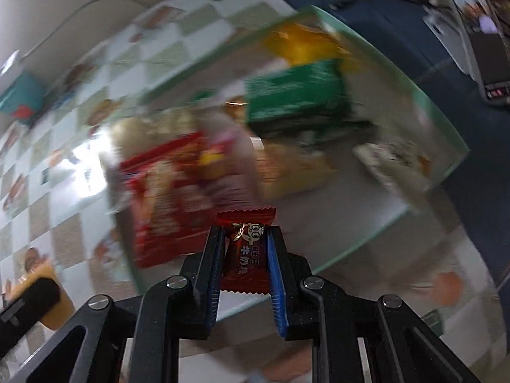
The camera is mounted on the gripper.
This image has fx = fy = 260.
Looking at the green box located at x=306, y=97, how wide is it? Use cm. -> 4.5 centimeters
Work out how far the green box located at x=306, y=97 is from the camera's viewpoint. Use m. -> 0.158 meters
